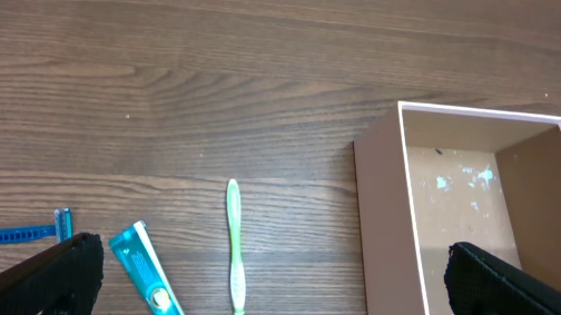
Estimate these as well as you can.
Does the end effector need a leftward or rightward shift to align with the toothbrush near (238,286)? left
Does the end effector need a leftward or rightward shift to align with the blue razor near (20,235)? left
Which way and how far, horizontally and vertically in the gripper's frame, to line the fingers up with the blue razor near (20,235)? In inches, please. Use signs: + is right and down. (-8.6, 5.9)
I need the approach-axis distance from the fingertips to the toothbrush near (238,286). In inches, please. 6.1
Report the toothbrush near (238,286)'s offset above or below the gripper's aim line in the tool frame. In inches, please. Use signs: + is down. 7.8
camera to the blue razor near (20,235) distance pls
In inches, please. 12.2
